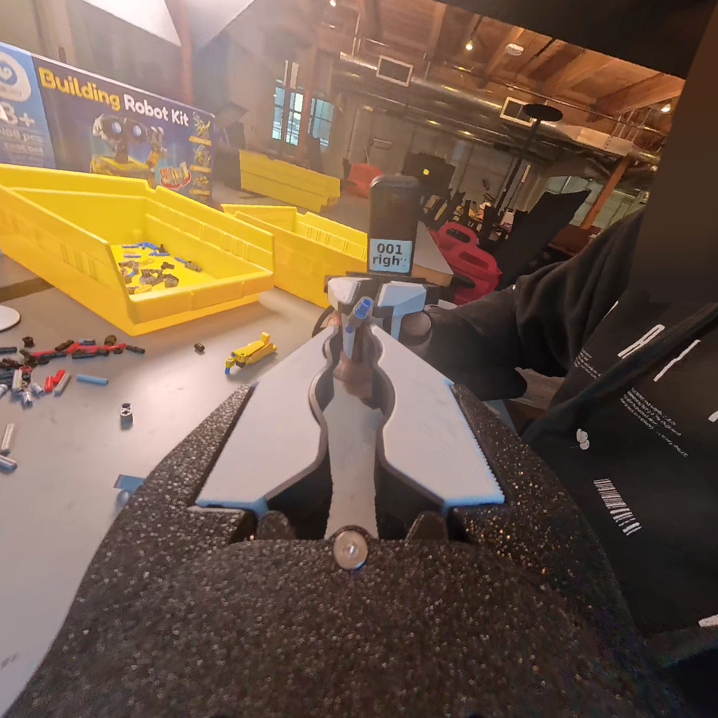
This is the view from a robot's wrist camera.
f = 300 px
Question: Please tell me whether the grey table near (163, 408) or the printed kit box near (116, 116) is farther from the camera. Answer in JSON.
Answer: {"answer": "printed kit box"}

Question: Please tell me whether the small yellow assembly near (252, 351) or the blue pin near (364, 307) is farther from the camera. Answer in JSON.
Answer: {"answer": "small yellow assembly"}

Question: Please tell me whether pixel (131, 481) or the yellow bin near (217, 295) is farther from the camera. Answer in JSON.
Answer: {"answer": "yellow bin near (217, 295)"}

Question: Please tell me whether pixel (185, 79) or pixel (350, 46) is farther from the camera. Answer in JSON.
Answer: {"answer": "pixel (350, 46)"}

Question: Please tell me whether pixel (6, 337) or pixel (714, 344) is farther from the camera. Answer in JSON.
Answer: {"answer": "pixel (6, 337)"}

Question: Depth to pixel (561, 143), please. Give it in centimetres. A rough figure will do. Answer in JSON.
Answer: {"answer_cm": 481}

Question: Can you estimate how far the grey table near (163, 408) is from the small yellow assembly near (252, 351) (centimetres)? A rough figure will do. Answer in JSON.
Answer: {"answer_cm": 10}

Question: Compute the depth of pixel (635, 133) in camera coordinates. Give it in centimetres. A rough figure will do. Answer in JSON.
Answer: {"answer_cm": 455}

